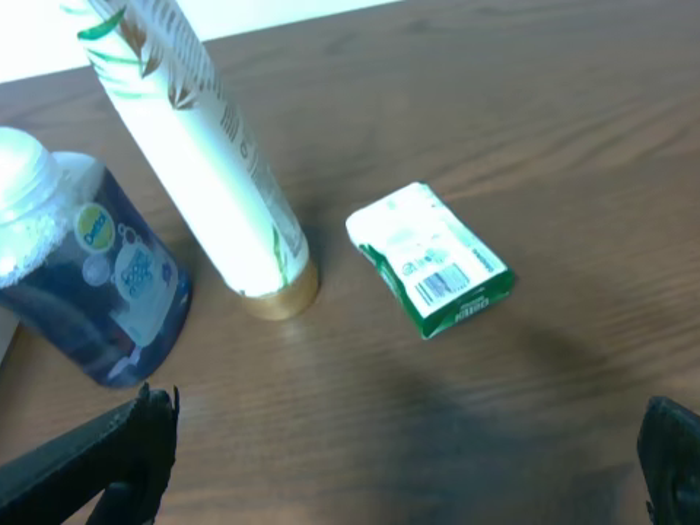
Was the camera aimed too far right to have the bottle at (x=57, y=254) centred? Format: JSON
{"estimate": "yes"}

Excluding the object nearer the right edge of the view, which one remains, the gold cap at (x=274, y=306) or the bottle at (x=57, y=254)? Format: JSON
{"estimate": "the bottle"}

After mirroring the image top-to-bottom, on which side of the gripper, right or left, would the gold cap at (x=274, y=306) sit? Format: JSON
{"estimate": "left"}

